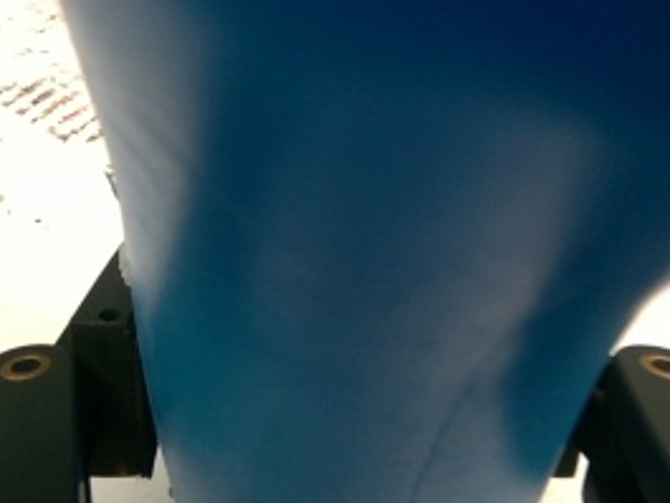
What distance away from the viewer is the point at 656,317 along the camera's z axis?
187 mm

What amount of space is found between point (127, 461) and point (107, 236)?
0.129 m

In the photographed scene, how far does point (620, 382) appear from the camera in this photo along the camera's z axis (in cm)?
7.5

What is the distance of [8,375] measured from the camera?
6.6cm

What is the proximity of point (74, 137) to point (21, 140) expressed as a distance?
23mm

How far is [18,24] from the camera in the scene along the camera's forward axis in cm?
29.1

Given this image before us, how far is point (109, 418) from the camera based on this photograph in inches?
2.98

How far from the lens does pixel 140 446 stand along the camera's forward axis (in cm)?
7.7

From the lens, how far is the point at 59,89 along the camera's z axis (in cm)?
24.9

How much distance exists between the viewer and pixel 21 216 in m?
0.192

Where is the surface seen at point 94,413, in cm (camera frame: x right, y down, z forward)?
(-3.4, 2.3, 7.5)

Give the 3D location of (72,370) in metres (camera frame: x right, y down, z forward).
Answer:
(-0.035, 0.016, 0.069)

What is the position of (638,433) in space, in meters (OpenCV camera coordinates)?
(0.034, 0.021, 0.068)

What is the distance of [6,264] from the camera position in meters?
0.177

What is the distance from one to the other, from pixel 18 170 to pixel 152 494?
147 millimetres
